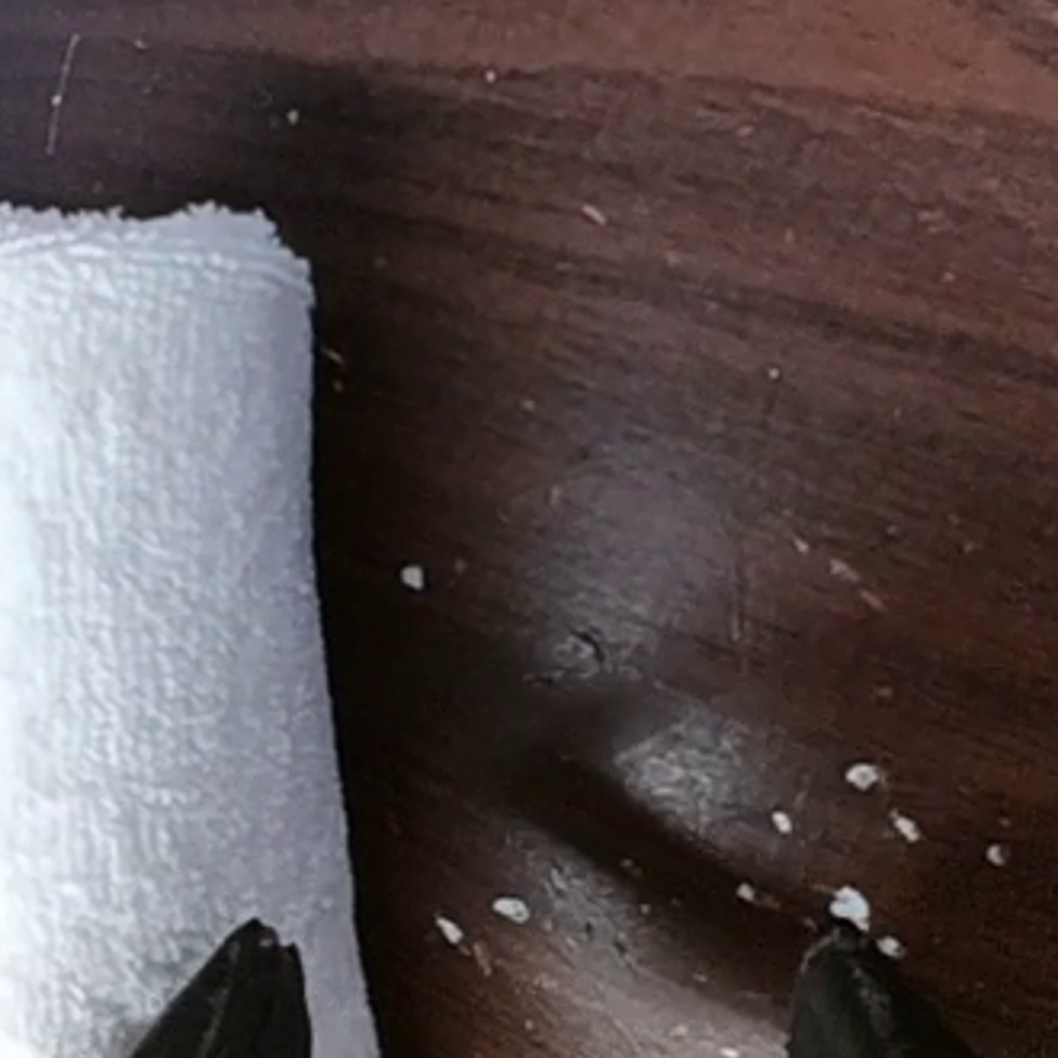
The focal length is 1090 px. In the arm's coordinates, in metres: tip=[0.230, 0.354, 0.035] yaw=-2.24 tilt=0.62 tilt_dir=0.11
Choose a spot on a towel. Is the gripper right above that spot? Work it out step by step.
Towel: at (100, 764)
Where the gripper would land: (635, 887)
Offset right in the image ≈ -0.040 m
Offset up in the image ≈ 0.020 m
Image right, in the arm's axes = (cos(yaw), sin(yaw)) = (cos(-2.24), sin(-2.24)) = (-0.620, -0.784)
Image up, in the arm's axes = (-sin(yaw), cos(yaw)) = (0.784, -0.620)
Move = offset right × image right + offset up × image up = -0.040 × (-0.620, -0.784) + 0.020 × (0.784, -0.620) = (0.040, 0.019) m
New position = tip + move = (0.230, 0.354) + (0.040, 0.019) = (0.270, 0.373) m
Distance to move = √(0.040² + 0.019²) = 0.044 m
Lined up (within 0.02 m)? 0.044 ≥ 0.02, so no
